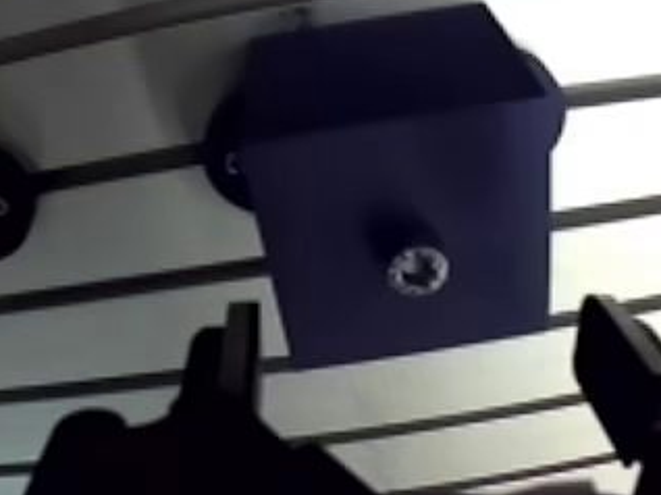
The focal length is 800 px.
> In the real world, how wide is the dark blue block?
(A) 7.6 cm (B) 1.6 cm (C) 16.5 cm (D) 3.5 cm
A
